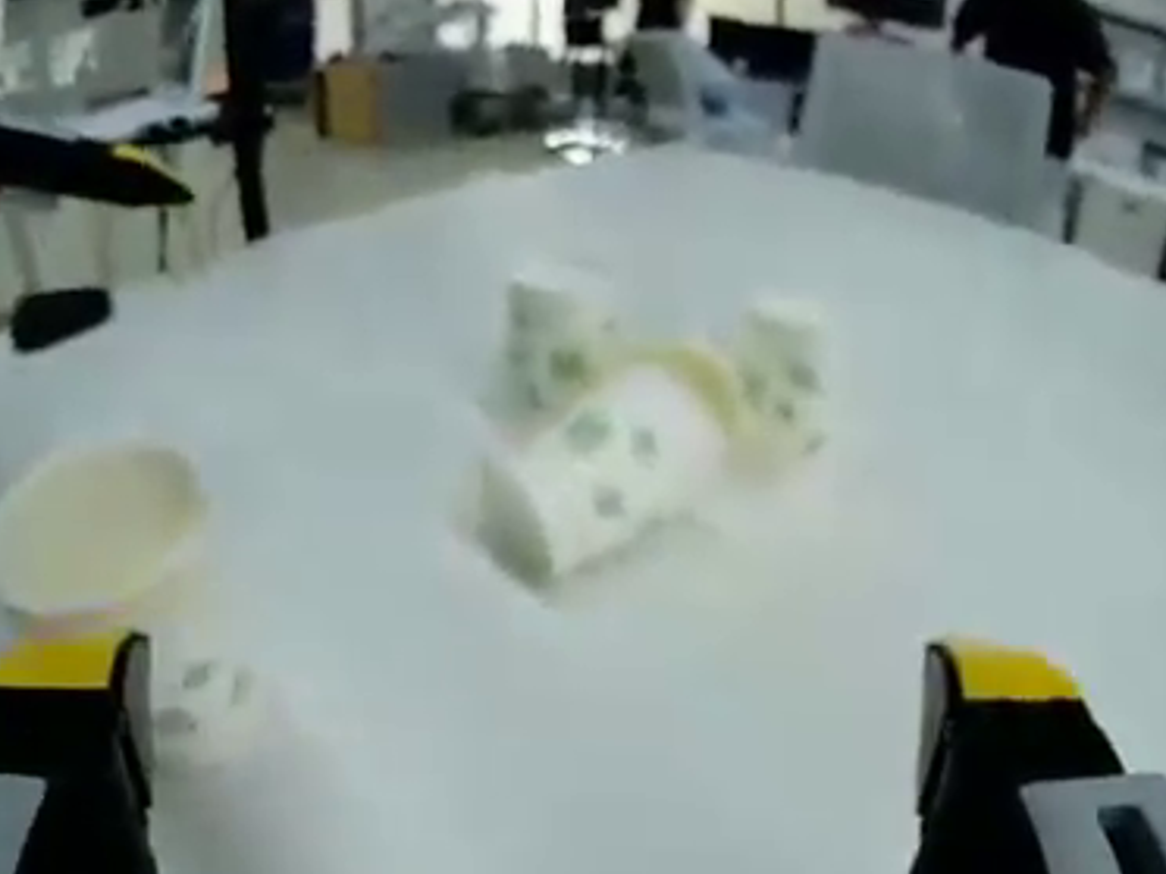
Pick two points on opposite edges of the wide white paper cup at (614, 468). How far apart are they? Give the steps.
Real size ≈ 5.5 cm
Edges: (573, 409), (653, 525)
Apparent size = √((653 − 573)² + (525 − 409)²) = 141 px
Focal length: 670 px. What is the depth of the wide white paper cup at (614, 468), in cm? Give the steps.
Depth = focal length × real size ÷ apparent size = 670 × 5.5 ÷ 141 = 26.1 cm
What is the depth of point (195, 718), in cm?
16.1
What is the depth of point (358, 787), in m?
0.171
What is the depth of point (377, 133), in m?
4.924
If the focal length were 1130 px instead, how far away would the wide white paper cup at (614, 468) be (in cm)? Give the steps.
Depth = focal length × real size ÷ apparent size = 1130 × 5.5 ÷ 141 = 44.1 cm
